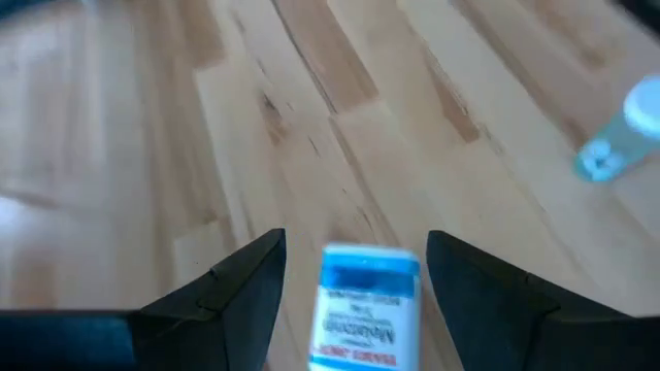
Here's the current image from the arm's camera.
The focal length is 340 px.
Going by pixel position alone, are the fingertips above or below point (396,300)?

above

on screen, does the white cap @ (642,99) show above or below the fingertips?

above

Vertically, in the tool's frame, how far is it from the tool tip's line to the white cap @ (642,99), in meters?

0.042 m up

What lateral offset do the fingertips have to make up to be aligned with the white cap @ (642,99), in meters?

0.127 m to the right

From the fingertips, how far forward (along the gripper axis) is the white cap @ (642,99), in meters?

0.055 m

